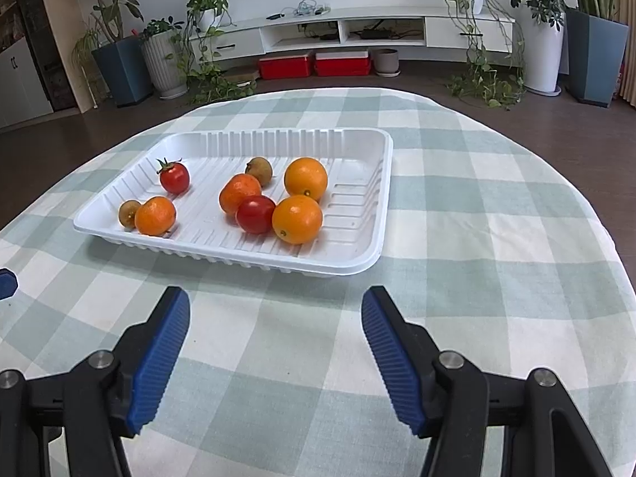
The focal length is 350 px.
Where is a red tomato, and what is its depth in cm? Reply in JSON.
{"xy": [255, 211], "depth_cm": 25.5}
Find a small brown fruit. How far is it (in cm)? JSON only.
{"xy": [259, 168], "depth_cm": 31.8}
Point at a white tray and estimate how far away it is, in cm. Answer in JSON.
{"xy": [355, 158], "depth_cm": 33.6}
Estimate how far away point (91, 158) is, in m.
1.890
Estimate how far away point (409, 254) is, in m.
0.224
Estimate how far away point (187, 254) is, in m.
0.243
